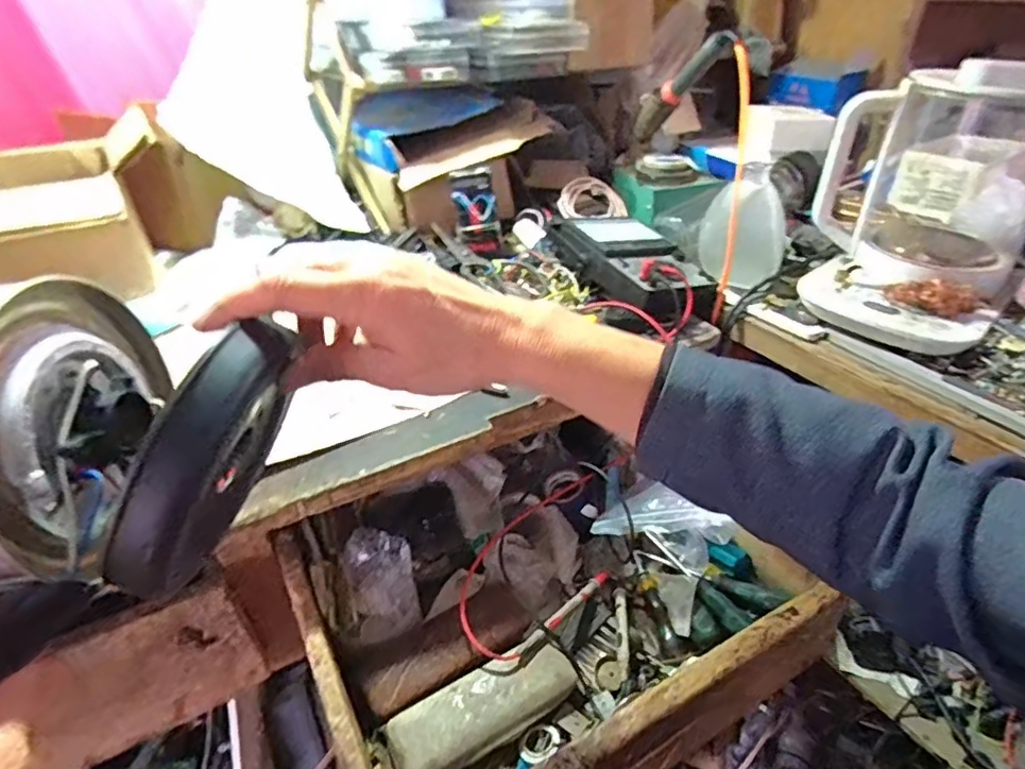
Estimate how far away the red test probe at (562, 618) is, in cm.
56.2
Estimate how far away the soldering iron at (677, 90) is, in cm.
72.7
